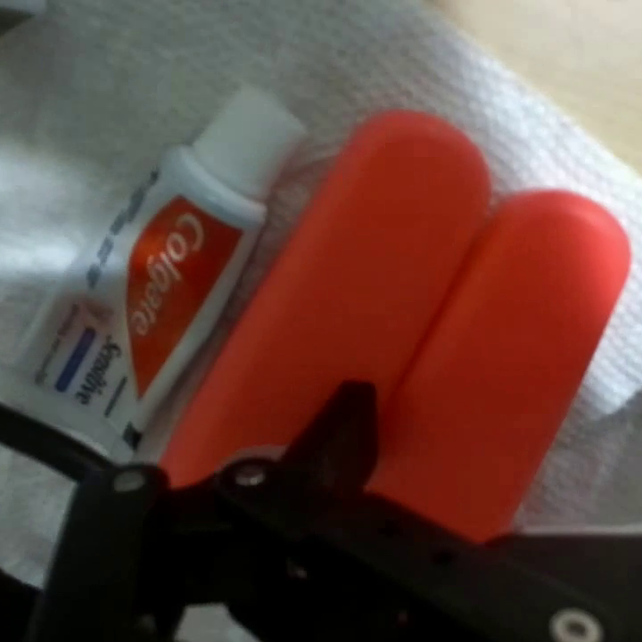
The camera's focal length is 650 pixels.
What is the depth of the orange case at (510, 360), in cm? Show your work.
Real span ≈ 3.8 cm
Opposite edges: (434, 322), (576, 394)
Span in pixels = √((576 - 434)² + (394 - 322)²) = 159 px
Distance = focal length × real span / span in pixels = 650 × 3.8 / 159 = 15.5 cm
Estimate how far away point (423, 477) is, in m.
0.157
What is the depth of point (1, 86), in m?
0.152
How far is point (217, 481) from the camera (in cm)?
11.1
